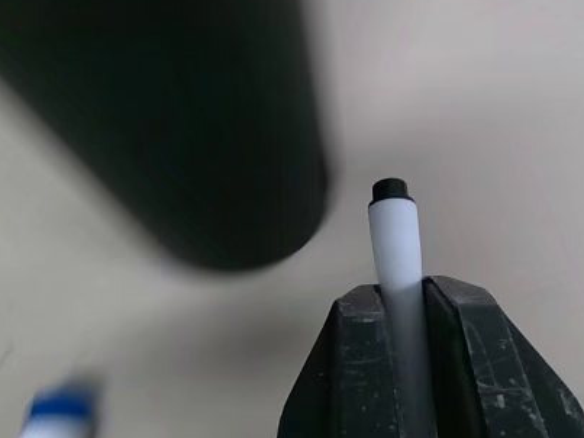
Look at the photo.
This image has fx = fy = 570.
How far away does the marker @ (394, 244) sit from the point where this was shot?
[1] 5.8 cm
[2] 9.9 cm
[3] 3.4 cm
[2] 9.9 cm

I want the depth gap: how far behind point (560, 402) is point (32, 412)?
[1] 13.7 cm
[2] 8.3 cm
[3] 5.1 cm
[2] 8.3 cm

How far into the scene is point (403, 360), counting from the camera?
[1] 8.8 cm
[2] 19.1 cm
[1] 8.8 cm

What's the camera depth reading for point (373, 415)?
[1] 2.5 cm
[2] 6.3 cm
[3] 1.6 cm
[4] 4.0 cm
[2] 6.3 cm

